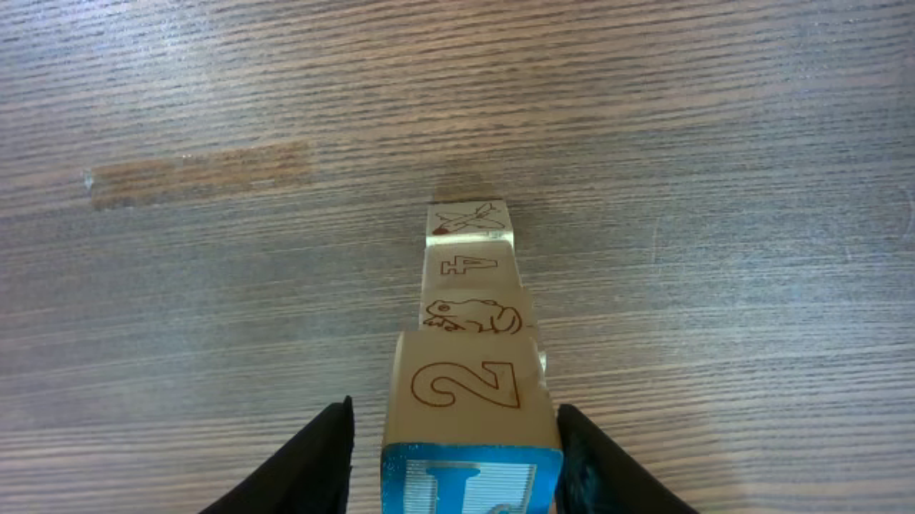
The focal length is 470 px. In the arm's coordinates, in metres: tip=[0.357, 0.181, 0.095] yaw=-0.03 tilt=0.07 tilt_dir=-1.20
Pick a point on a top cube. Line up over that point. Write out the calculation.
Top cube: at (468, 222)
Going straight down, the gripper lands at: (452, 425)
Error right in the picture ≈ 0.008 m
Error up in the picture ≈ 0.007 m
Picture right, in the arm's axes = (cos(yaw), sin(yaw)) = (cos(-0.03), sin(-0.03)) = (1.000, -0.030)
Picture up, in the arm's axes = (-sin(yaw), cos(yaw)) = (0.030, 1.000)
Move = error right × picture right + error up × picture up = 0.008 × (1.000, -0.030) + 0.007 × (0.030, 1.000) = (0.008, 0.007) m
Goal = tip + move = (0.357, 0.181) + (0.008, 0.007) = (0.365, 0.188) m
Distance to move = √(0.008² + 0.007²) = 0.011 m
Lined up before moving (within 0.02 m)? 0.011 < 0.02, so yes
